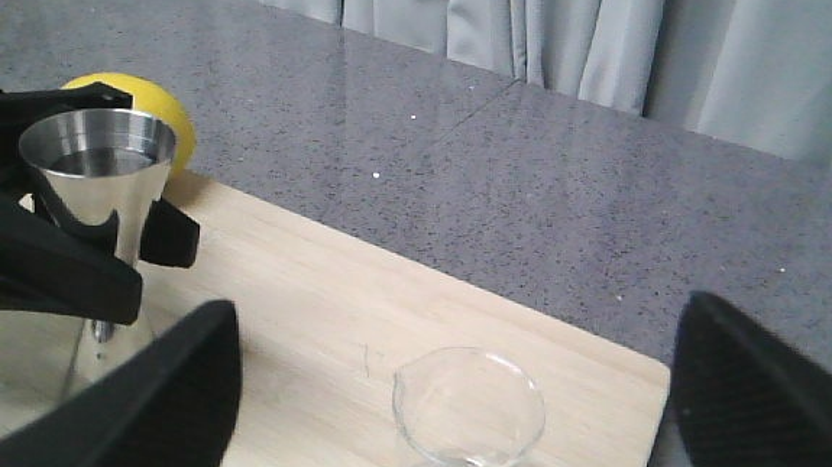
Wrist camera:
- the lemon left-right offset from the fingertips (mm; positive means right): -168
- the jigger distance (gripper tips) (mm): 187
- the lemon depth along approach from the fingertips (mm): 273
